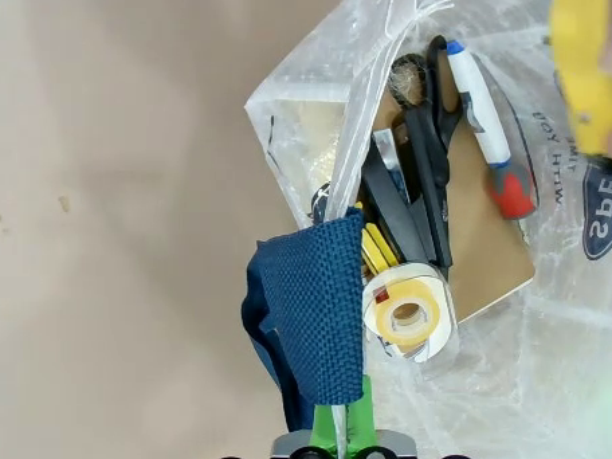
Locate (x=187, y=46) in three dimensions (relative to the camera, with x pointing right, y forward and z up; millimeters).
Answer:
(-92, 347, 141)

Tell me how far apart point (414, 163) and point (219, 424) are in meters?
0.273

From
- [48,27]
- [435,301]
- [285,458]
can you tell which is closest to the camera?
[285,458]

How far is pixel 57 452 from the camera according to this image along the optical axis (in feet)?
1.122

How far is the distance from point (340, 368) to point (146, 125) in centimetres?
28.7

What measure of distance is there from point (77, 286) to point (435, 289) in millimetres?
268

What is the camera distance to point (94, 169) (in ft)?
1.116

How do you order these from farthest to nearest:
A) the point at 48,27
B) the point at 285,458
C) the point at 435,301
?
the point at 48,27 > the point at 435,301 > the point at 285,458

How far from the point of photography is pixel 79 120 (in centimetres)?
33.5

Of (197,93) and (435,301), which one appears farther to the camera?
(197,93)

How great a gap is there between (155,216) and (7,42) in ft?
0.631

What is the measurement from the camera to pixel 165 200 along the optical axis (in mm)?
353

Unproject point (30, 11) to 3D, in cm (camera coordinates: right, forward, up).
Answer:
(-22.1, 31.8, 17.8)

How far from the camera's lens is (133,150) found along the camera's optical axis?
346 mm

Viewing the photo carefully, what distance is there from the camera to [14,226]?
1.077 ft

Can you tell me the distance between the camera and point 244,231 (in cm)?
36.6

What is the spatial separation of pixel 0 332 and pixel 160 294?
0.458 feet

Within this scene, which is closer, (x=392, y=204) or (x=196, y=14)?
(x=392, y=204)

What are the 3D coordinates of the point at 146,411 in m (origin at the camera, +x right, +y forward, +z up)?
(-0.131, 0.358, -0.143)

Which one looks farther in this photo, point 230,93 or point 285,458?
point 230,93

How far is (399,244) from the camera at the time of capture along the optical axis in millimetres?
216

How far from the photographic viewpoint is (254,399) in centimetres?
37.6

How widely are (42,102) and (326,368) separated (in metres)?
0.325
